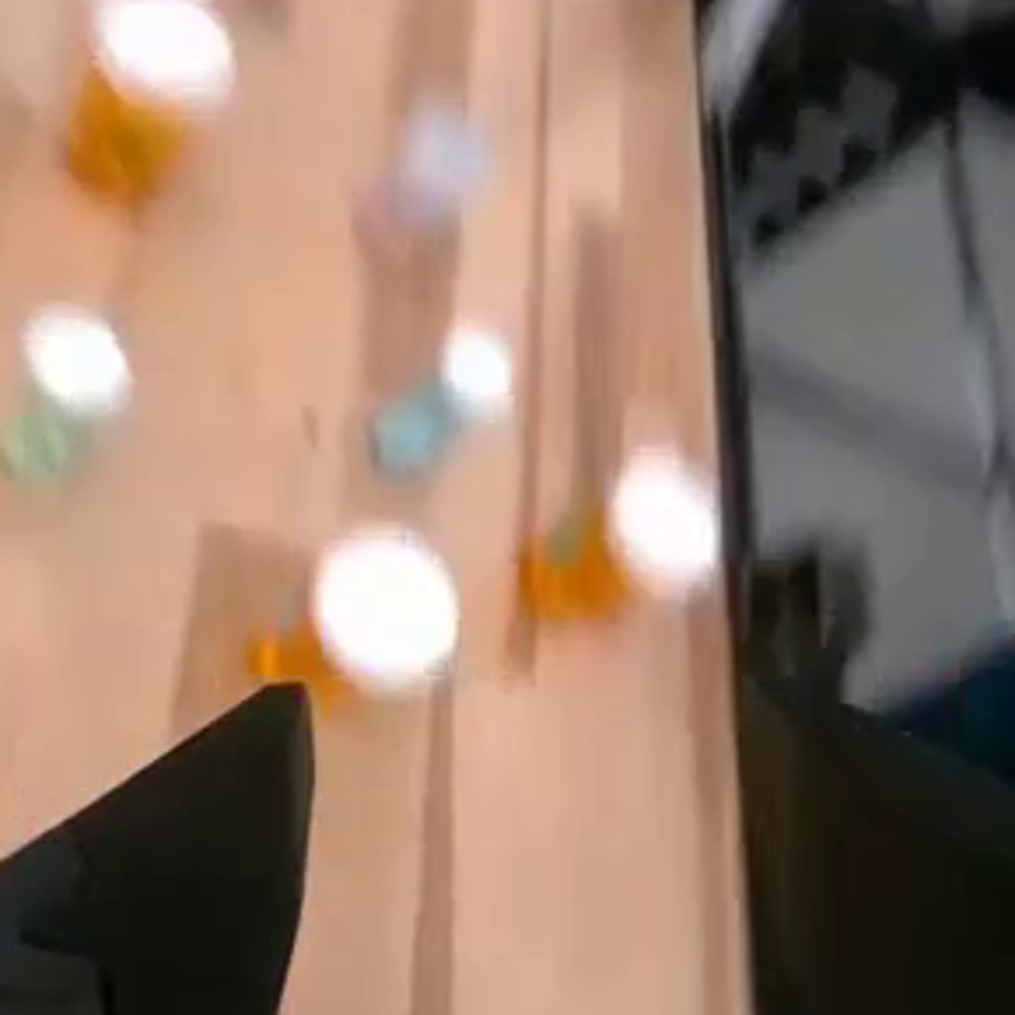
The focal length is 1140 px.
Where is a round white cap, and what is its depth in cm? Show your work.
Pixel: (75, 358)
Edges: (44, 394), (111, 327)
Span in pixels = √((111 - 44)² + (394 - 327)²) = 95 px
Physical span ≈ 2.7 cm
Depth = focal length × physical span / span in pixels = 1140 × 2.7 / 95 = 32.4 cm
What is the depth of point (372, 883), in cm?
36.5
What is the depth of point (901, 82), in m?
0.732
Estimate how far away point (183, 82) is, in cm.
35.6
